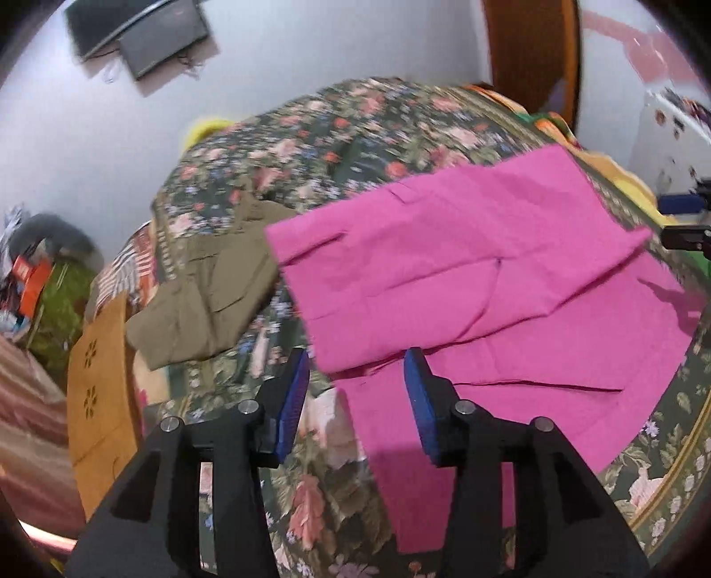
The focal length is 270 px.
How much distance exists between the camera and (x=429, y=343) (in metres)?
0.156

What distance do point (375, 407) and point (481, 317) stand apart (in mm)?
85

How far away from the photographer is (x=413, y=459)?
0.412 ft

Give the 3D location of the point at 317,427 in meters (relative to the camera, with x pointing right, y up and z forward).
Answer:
(-0.025, -0.090, 0.158)

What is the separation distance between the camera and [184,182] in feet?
1.591

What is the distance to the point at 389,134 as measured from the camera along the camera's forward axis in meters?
0.351

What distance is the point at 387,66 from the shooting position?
128.6cm

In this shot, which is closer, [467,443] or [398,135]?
[467,443]

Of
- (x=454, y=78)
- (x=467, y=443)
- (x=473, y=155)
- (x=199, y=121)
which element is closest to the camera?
(x=467, y=443)

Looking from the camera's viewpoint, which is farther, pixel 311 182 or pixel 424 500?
pixel 311 182

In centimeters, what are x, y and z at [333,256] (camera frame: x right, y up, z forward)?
(-1.6, 2.1, 18.7)

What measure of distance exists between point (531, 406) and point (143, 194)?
160.1cm

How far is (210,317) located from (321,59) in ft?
4.824

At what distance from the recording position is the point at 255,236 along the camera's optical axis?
0.365 m

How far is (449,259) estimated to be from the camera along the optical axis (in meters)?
0.178

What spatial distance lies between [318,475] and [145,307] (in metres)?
0.417

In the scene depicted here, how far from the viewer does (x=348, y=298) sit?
0.591 ft
